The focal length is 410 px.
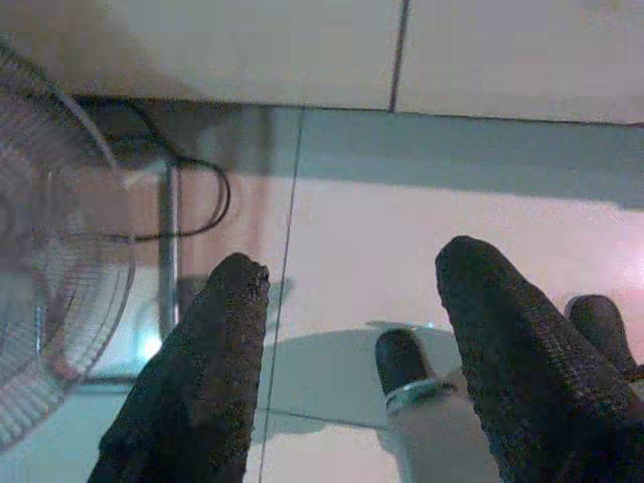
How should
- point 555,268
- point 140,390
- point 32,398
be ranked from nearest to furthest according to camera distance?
point 140,390 → point 32,398 → point 555,268

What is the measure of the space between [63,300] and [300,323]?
32.7 centimetres

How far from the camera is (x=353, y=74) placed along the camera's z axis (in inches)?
20.22

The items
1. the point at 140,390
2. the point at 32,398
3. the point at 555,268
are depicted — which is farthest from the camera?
the point at 555,268

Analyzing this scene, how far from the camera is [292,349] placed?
0.662 m

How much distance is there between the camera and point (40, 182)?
0.466 m

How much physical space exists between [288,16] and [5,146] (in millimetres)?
331

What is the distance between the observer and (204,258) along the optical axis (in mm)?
682

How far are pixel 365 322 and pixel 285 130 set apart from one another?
345 millimetres

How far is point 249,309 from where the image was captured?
0.282 ft

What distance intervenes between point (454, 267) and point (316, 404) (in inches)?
23.84

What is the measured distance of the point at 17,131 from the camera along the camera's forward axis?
0.438 meters

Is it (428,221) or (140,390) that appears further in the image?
(428,221)

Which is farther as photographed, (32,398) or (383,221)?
(383,221)

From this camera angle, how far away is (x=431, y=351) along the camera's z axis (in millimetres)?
628

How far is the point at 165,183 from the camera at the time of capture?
69.9 centimetres

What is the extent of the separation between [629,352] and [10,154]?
817 mm

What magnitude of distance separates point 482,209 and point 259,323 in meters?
0.610

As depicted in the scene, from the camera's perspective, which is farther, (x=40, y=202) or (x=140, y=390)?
(x=40, y=202)

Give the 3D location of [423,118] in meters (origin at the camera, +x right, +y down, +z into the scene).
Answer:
(0.158, -0.203, 0.660)

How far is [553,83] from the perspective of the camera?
47.9cm

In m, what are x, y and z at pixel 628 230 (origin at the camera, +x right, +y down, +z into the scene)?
(0.454, -0.020, 0.609)

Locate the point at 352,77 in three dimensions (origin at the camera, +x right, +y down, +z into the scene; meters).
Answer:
(0.034, -0.212, 0.520)
